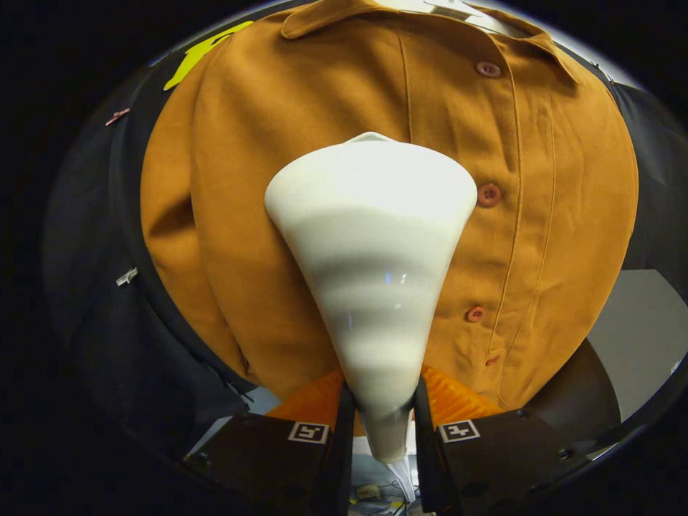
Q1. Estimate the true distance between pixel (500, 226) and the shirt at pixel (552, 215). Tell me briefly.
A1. 4.4 centimeters

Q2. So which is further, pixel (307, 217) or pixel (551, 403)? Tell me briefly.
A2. The farther one is pixel (551, 403).

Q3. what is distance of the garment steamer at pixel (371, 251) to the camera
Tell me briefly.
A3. About 9.3 centimeters.

